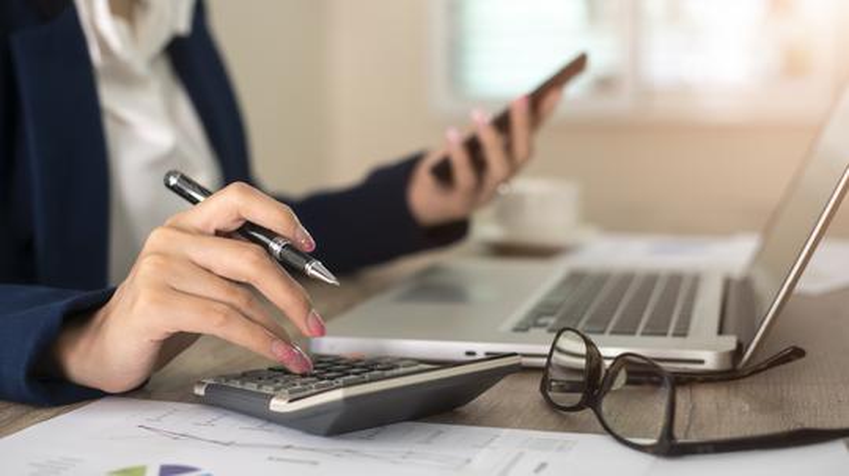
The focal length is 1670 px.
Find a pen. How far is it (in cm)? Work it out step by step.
Pixel: (255, 231)
Opposite edges: (165, 175), (338, 285)
Size in pixels = √((338 − 165)² + (285 − 175)²) = 205 px
Physical size ≈ 11.7 cm
Depth = focal length × physical size / size in pixels = 1670 × 11.7 / 205 = 95.3 cm
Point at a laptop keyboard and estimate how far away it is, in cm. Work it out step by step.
Pixel: (617, 303)
Opposite edges: (514, 325), (694, 300)
Size in pixels = √((694 − 514)² + (325 − 300)²) = 182 px
Physical size ≈ 12.9 cm
Depth = focal length × physical size / size in pixels = 1670 × 12.9 / 182 = 118.4 cm
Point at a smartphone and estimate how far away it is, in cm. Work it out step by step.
Pixel: (503, 121)
Opposite edges: (439, 181), (585, 57)
Size in pixels = √((585 − 439)² + (181 − 57)²) = 192 px
Physical size ≈ 16.2 cm
Depth = focal length × physical size / size in pixels = 1670 × 16.2 / 192 = 140.9 cm
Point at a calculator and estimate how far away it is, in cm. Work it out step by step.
Pixel: (356, 391)
Opposite edges: (205, 401), (519, 366)
Size in pixels = √((519 − 205)² + (401 − 366)²) = 316 px
Physical size ≈ 17.2 cm
Depth = focal length × physical size / size in pixels = 1670 × 17.2 / 316 = 90.9 cm
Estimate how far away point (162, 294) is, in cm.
93.0
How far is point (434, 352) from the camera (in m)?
1.055
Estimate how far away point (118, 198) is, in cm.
131.3
